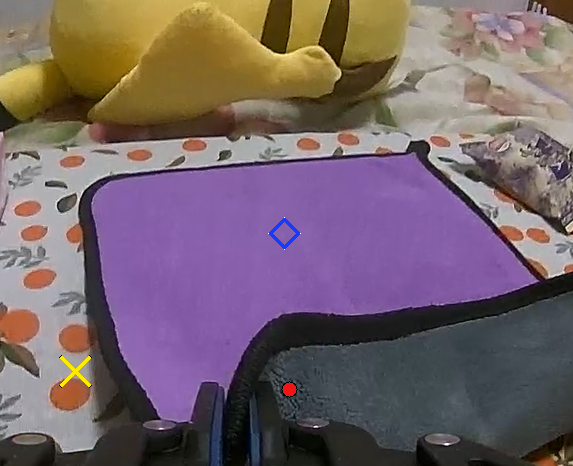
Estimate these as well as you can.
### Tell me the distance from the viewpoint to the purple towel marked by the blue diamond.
409mm

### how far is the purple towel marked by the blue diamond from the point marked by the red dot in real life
252mm

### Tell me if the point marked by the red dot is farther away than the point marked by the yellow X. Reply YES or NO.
NO

